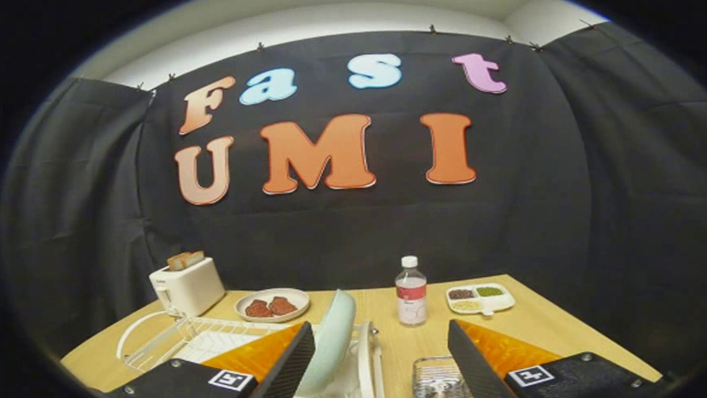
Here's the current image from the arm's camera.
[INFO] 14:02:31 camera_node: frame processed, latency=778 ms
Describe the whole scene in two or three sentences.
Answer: A light wooden table holds a white toaster with bread in it, a plate of brown food, a bottle with a white cap, a divided dish of small foods and a white wire rack with a pale green item in it. Behind the table hangs a black curtain with large letters spelling "Fast UMI". Two dark gripper fingers with orange inserts and black-and-white markers reach in from the bottom of the view.
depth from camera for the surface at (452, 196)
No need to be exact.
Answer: about 69 cm
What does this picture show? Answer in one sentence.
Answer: A gripper with orange fingers reaches over a wooden table set with food and kitchen items, in front of a black curtain with large colourful letters on it.
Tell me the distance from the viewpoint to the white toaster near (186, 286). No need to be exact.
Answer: about 53 cm
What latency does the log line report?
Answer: The log line reports a latency of 778 ms.
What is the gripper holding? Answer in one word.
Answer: Nothing
